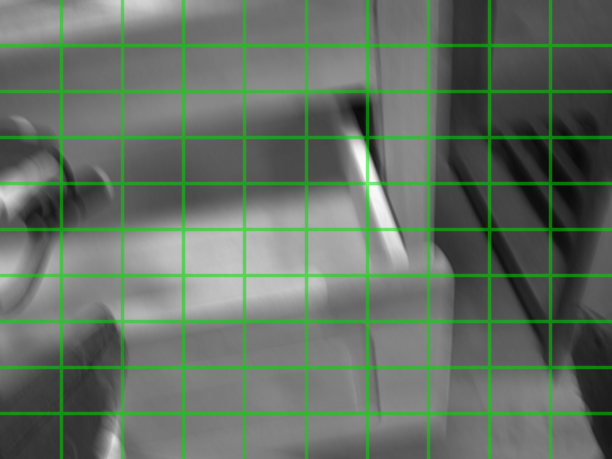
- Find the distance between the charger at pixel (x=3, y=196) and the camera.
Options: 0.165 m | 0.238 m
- 0.238 m
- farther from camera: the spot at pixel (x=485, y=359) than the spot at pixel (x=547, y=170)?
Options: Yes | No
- No
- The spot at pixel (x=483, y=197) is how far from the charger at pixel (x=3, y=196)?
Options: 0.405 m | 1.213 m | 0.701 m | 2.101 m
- 0.701 m
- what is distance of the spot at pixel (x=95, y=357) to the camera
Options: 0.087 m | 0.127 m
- 0.087 m
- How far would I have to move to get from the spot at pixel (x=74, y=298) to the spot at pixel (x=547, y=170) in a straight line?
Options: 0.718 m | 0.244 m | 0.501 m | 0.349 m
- 0.718 m
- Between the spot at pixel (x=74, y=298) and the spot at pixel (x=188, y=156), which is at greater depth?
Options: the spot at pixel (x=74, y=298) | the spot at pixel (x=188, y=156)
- the spot at pixel (x=188, y=156)
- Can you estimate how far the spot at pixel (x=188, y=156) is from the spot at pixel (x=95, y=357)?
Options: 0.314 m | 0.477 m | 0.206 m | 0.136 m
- 0.477 m
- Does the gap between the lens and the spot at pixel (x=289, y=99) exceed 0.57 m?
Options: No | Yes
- No
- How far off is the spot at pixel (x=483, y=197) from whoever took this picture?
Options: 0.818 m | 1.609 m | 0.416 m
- 0.818 m
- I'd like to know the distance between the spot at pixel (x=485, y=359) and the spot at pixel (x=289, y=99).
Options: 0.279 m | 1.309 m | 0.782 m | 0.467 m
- 0.467 m
